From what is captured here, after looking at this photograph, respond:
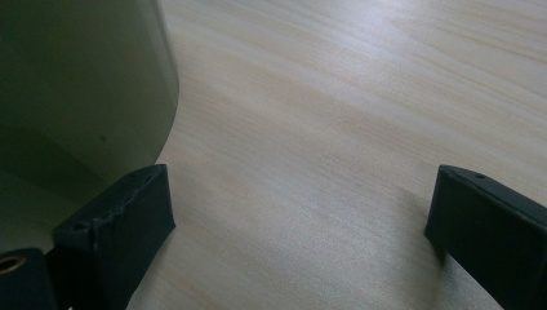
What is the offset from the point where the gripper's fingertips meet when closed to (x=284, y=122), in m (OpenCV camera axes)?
(-0.004, -0.021, 0.011)

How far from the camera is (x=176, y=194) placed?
0.357 ft

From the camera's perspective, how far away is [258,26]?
151 mm

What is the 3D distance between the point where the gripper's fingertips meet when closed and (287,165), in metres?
0.004

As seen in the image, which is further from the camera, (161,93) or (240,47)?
(240,47)

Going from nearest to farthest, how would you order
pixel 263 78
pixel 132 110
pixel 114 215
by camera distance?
pixel 114 215 → pixel 132 110 → pixel 263 78

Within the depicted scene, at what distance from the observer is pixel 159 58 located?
0.101m

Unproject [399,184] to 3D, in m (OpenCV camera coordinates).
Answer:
(0.049, 0.011, 0.110)

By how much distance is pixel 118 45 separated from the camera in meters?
0.077

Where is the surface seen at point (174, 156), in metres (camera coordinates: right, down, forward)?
(-0.041, 0.001, 0.116)

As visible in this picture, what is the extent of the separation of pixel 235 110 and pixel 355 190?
0.062 m

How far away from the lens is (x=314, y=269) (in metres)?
0.096

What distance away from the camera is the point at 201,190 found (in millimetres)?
109

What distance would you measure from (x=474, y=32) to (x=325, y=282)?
0.151 metres

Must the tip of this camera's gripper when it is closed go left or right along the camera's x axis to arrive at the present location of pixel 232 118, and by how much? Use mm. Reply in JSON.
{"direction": "left", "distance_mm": 27}

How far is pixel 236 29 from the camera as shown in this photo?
0.150 metres

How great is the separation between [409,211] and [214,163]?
7.8cm

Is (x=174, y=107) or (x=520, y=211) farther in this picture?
(x=174, y=107)

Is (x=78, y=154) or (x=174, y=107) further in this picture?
(x=174, y=107)

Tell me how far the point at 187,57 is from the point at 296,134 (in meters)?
0.070

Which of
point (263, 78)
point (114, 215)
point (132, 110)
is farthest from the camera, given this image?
point (263, 78)

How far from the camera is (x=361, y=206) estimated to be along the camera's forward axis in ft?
0.347

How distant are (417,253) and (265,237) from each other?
54mm

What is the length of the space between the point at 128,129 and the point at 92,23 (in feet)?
0.113

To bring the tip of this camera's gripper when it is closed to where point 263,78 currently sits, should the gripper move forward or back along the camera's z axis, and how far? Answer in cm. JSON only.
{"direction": "forward", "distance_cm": 2.3}

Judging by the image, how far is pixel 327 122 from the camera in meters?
0.123

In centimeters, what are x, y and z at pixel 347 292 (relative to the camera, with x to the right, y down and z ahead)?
(2.5, 4.5, 9.2)
